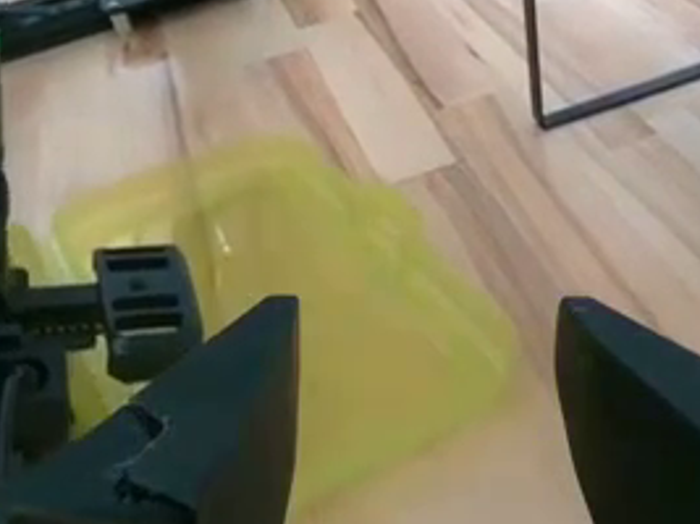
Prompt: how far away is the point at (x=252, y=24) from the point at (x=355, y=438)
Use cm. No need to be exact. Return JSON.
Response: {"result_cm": 38}

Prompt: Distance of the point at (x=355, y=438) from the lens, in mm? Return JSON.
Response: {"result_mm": 330}

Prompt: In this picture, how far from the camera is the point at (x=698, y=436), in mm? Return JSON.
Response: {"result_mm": 73}

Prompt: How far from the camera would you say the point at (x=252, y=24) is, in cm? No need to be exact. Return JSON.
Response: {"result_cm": 62}

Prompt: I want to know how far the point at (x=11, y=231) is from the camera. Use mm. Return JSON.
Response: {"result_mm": 475}

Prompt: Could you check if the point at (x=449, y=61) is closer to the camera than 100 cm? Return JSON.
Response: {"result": true}

